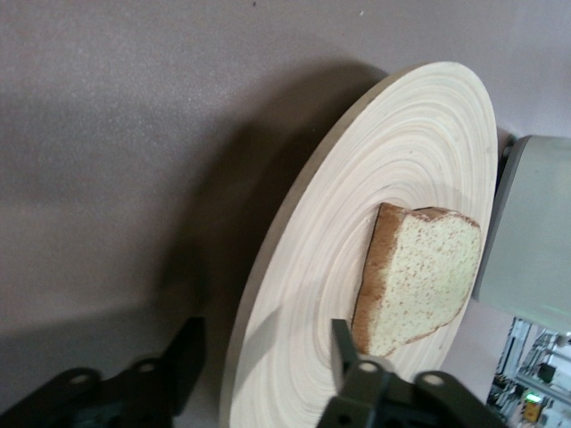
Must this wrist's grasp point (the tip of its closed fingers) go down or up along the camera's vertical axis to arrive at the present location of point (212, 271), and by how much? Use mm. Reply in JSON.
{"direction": "up", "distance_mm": 38}

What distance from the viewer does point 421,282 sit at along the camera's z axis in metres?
0.258

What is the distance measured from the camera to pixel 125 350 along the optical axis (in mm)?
137

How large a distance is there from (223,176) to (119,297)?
0.063 m

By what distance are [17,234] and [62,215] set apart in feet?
0.041

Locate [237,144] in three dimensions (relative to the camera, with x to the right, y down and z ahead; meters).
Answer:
(-0.022, -0.032, 0.151)

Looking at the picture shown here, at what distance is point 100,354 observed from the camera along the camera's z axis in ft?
0.425

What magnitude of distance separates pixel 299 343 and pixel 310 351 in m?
0.018

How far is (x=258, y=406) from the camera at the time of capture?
0.161 m

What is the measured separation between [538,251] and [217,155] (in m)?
0.438

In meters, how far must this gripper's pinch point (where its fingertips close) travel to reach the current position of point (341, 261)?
0.072

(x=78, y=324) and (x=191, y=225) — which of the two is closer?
(x=78, y=324)

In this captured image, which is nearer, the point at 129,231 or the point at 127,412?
the point at 127,412

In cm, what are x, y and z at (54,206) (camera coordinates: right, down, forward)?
(-7.3, -0.4, 10.6)

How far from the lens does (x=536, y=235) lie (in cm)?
42.0

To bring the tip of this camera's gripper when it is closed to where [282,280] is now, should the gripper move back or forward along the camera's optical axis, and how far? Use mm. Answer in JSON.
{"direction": "back", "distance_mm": 23}

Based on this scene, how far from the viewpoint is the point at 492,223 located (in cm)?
45.4

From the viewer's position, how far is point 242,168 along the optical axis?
156 millimetres

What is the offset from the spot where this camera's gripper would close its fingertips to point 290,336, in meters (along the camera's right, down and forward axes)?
(0.011, 0.000, 0.016)

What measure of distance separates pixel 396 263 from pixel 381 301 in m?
0.027

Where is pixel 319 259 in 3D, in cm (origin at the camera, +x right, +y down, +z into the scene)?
(1.7, 2.2, 18.4)

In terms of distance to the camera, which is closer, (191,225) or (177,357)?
(177,357)

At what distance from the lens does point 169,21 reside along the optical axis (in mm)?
117

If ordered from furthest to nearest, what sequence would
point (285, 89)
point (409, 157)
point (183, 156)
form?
point (409, 157) > point (285, 89) > point (183, 156)

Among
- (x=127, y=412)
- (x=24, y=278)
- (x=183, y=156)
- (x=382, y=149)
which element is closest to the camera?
(x=127, y=412)

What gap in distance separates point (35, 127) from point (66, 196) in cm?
2.2

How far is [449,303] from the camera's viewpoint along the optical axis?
29.9 cm
